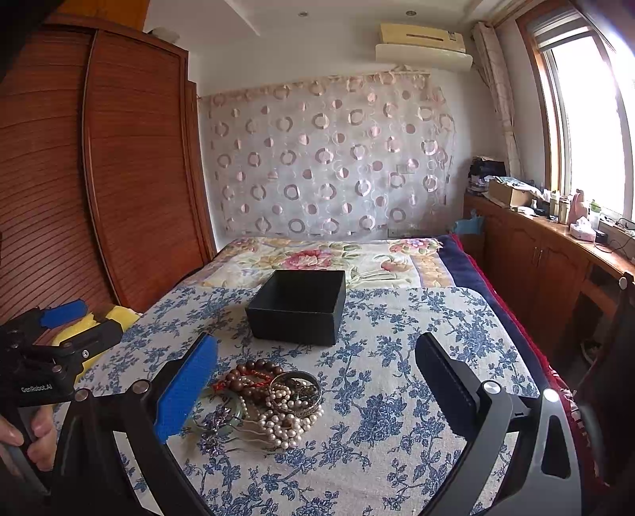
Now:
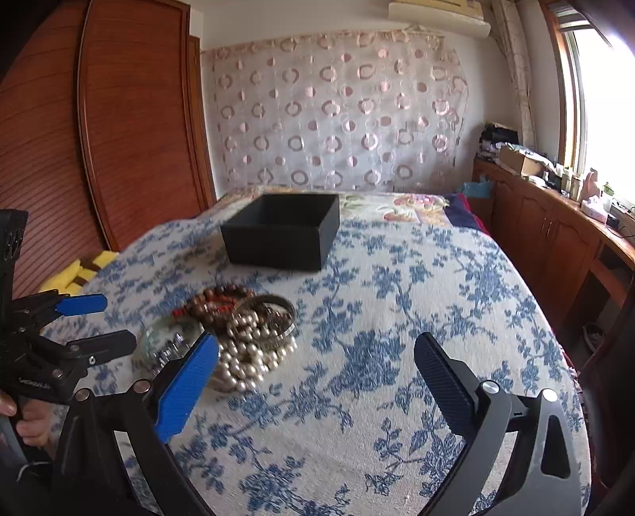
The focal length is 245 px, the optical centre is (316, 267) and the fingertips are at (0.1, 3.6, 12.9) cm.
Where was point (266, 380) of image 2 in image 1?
[303, 439]
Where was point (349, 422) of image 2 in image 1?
[368, 464]
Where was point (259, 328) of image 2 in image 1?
[292, 399]
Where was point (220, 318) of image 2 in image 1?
[258, 392]
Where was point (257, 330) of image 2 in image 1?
[290, 400]
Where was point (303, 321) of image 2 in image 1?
[325, 390]
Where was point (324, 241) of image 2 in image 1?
[336, 320]
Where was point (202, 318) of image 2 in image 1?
[241, 392]
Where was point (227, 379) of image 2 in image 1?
[272, 441]
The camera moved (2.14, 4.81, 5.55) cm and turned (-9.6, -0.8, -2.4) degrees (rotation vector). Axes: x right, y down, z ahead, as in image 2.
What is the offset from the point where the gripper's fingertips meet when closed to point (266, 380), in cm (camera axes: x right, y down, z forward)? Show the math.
Same point in image 1: (303, 439)
Lens distortion: large, but it mostly cancels out here
Corrected for the turn = (303, 439) rotated by (9.6, 0.8, 2.4) degrees = (302, 383)
Disparity in x = 302 - 266 = 36 px
Pixels from centre = 302 - 316 = -14 px
Depth = (focal length × move right - pixels from centre × move ahead) / disparity = (245 × 2.14 - (-14) × 5.55) / 36 = (524.3 - (-77.7)) / 36 = 602 / 36 = 16.7 cm
Right of the camera ≈ -3.7 cm
Down from the camera ≈ 8.4 cm
From the fingertips = (right, down, depth) - fingertips = (-3.7, 8.4, 16.7) - (0.1, 3.6, 12.9) = (-3.8, 4.8, 3.8) cm
Is that point where the fingertips would close? no
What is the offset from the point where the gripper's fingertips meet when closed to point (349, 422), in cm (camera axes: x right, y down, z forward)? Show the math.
Same point in image 1: (368, 464)
Lens distortion: too large to triangulate
Depth ≈ 14.0 cm
Right of the camera ≈ 2.2 cm
Down from the camera ≈ 10.4 cm
From the fingertips = (right, down, depth) - fingertips = (2.2, 10.4, 14.0) - (0.1, 3.6, 12.9) = (2.1, 6.8, 1.1) cm
Is that point where the fingertips would close? no
